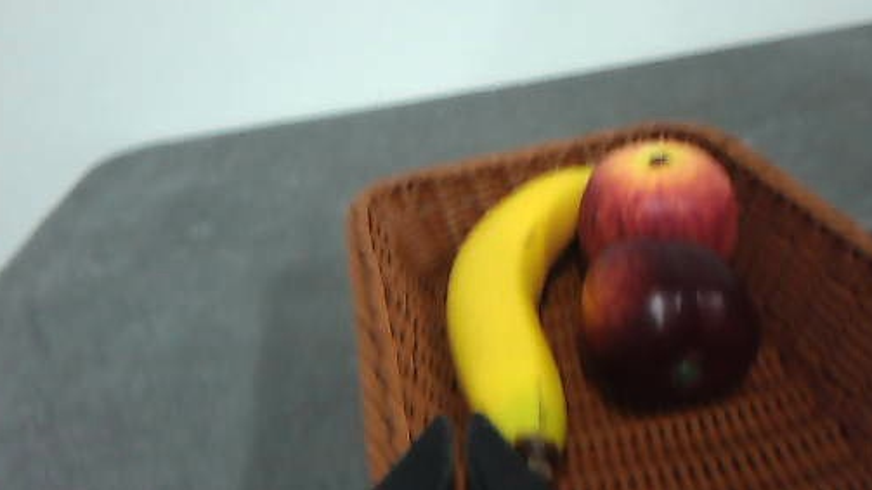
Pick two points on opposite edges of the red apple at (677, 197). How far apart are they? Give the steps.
True size ≈ 6.3 cm
Edges: (582, 199), (733, 197)
Size in pixels = sqrt((733 - 582)^2 + (199 - 197)^2) = 151 px
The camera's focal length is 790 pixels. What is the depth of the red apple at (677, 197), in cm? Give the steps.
Distance from the camera = focal length * true size / size in pixels = 790 * 6.3 / 151 = 33.0 cm
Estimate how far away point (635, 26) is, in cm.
70.8
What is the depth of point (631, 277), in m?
0.283
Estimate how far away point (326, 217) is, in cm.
51.8
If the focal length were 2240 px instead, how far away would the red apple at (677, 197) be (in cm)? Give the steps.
Distance from the camera = focal length * true size / size in pixels = 2240 * 6.3 / 151 = 93.5 cm
